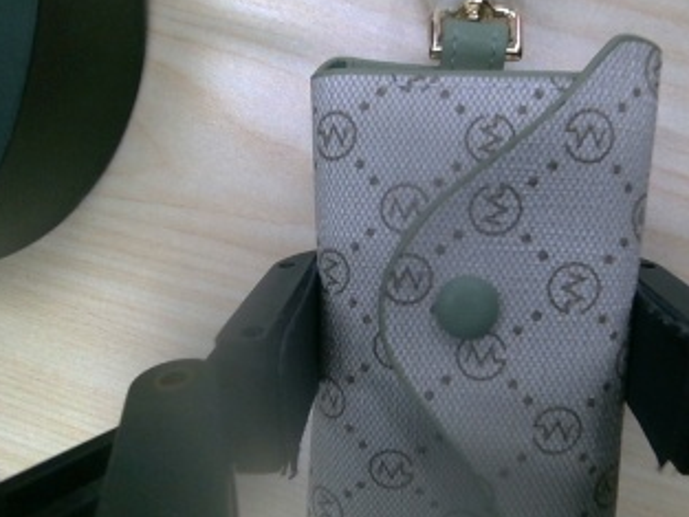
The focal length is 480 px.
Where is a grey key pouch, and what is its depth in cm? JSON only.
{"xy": [480, 163], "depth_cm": 7.5}
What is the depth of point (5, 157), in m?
0.098
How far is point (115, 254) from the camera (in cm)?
13.1
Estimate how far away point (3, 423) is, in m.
0.143
